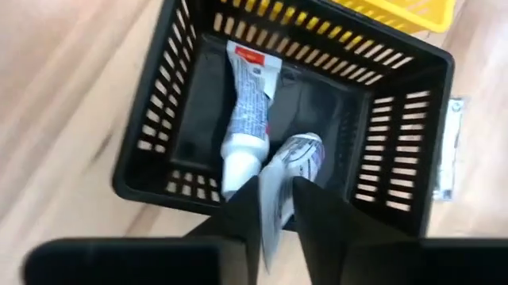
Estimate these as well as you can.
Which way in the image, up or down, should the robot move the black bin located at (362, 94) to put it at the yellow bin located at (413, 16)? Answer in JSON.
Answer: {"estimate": "up"}
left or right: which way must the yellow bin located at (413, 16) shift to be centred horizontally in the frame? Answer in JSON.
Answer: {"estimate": "left"}
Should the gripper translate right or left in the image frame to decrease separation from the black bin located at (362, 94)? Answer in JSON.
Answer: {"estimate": "right"}
